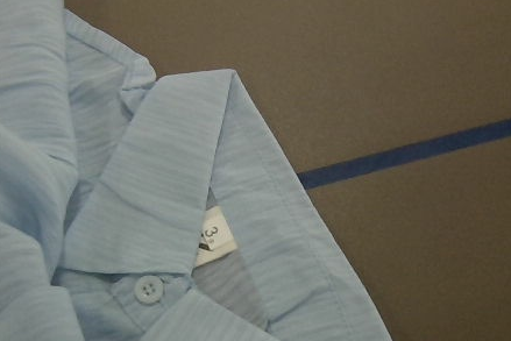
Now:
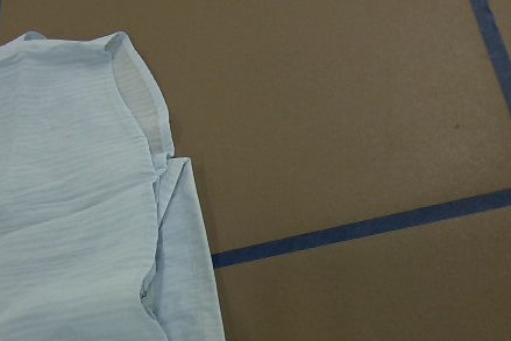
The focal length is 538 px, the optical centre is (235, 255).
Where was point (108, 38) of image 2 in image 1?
out of view
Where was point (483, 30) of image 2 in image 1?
out of view
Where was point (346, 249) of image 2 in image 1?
[466, 156]
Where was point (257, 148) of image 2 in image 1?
[314, 64]
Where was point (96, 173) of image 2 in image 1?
[92, 98]
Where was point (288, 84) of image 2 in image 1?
[327, 4]
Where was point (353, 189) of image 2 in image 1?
[447, 98]
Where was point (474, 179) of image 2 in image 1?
out of view
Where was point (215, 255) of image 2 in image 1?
[302, 177]
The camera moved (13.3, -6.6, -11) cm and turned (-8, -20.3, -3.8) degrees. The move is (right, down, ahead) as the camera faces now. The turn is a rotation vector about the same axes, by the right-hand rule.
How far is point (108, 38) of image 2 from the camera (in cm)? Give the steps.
Match in image 1: out of view, so can't triangulate
Estimated depth ≈ 44.1 cm
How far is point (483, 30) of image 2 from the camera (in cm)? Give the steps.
Match in image 1: out of view, so can't triangulate
Estimated depth ≈ 33.3 cm
